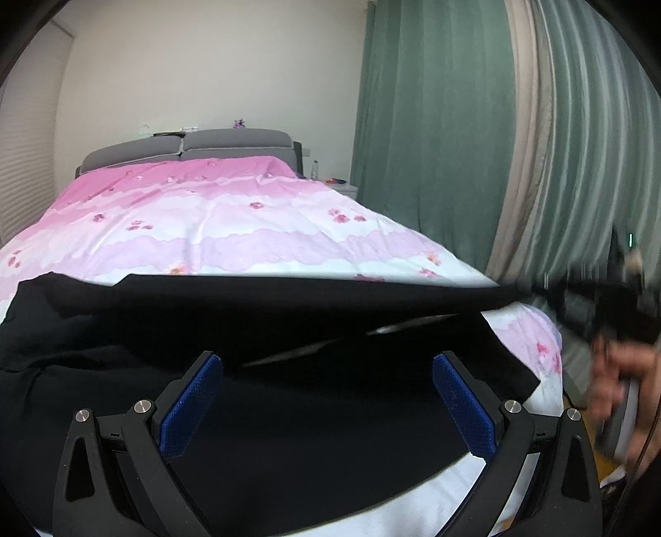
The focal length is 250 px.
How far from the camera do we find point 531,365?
305mm

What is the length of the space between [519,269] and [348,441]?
1.30 metres

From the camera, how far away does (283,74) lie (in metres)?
1.67

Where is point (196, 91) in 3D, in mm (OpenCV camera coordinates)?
(-1095, -1566, 1462)

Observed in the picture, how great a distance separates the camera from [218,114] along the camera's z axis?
1.66m

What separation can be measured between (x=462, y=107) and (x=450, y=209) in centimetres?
69.1

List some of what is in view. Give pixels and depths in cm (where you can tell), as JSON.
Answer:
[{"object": "white wall", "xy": [207, 62]}, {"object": "black pants", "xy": [256, 322]}, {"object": "grey headboard", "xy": [186, 149], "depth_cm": 150.9}, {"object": "bed", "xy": [231, 215], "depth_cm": 65.3}]

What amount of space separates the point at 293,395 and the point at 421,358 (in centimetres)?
16.7

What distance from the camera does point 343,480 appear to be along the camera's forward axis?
0.580 ft

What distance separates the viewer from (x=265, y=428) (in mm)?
210

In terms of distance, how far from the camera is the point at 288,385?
252mm

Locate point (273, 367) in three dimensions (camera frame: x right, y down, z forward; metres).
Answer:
(-0.060, 0.097, 0.266)

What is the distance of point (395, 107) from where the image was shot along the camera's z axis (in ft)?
5.18

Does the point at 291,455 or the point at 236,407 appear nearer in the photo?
the point at 291,455

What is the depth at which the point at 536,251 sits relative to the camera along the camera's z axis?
925 mm

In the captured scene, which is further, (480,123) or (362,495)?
(480,123)

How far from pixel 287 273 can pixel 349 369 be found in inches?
9.19
